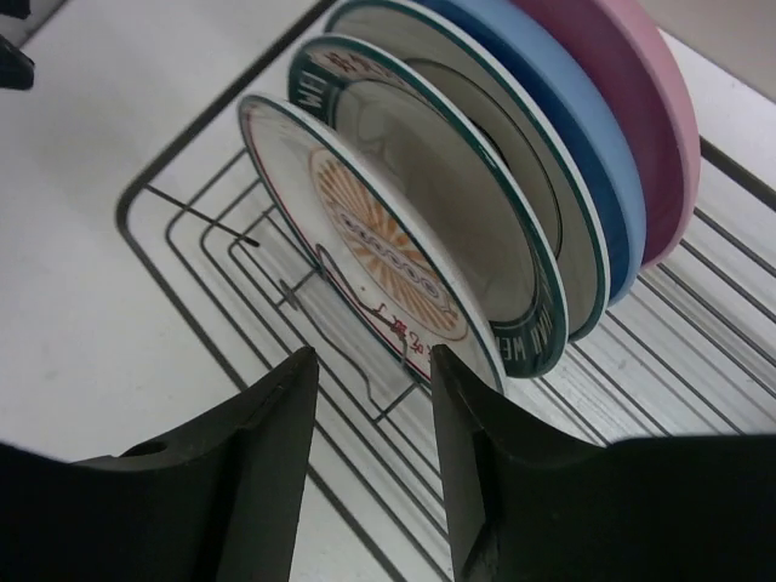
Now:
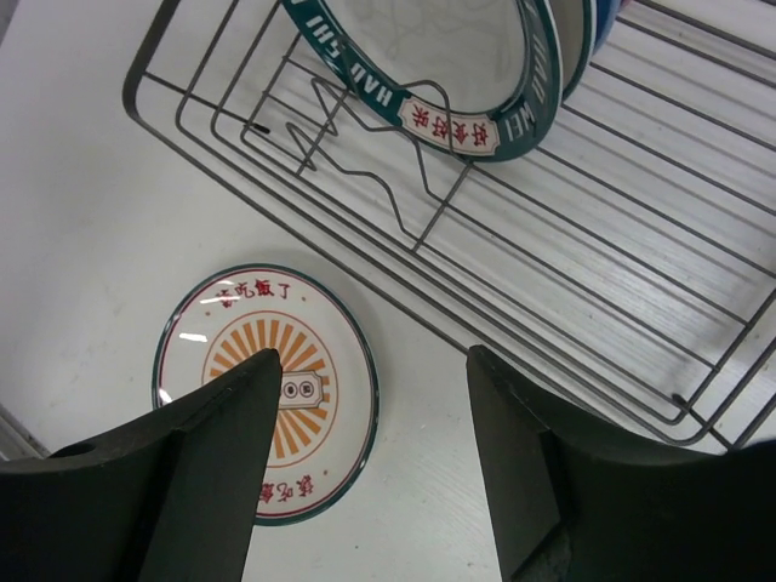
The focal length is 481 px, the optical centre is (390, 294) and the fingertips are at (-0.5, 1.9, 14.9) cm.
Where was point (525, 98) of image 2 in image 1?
[521, 334]
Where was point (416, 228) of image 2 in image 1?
[381, 401]
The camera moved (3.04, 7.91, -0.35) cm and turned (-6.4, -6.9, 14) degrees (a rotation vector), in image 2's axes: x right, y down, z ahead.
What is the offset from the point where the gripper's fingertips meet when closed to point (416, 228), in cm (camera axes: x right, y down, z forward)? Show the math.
In image 1: (381, 401)
Lens distortion: small
With the camera's turn undone = (381, 401) rotated by (6.4, 6.9, -14) degrees = (458, 339)
Disparity in y = 339 - 228 = 111 px
Pixels from centre = 339 - 294 = 45 px
Depth = (focal length * move down - pixels from centre * move ahead) / disparity = (481 * 7.91 - 45 * (-0.35)) / 111 = (3804.71 - (-15.75)) / 111 = 3820.46 / 111 = 34.4 cm
Right of the camera = (x - centre x) * depth / focal length = (416 - 390) * 34.4 / 481 = 1.9 cm
Down from the camera = (y - centre y) * depth / focal length = (228 - 294) * 34.4 / 481 = -4.7 cm
From the fingertips = (right, down, depth) - fingertips = (1.9, -4.7, 34.4) - (-0.5, 1.9, 14.9) = (2.4, -6.6, 19.5) cm
Between the fingers? no
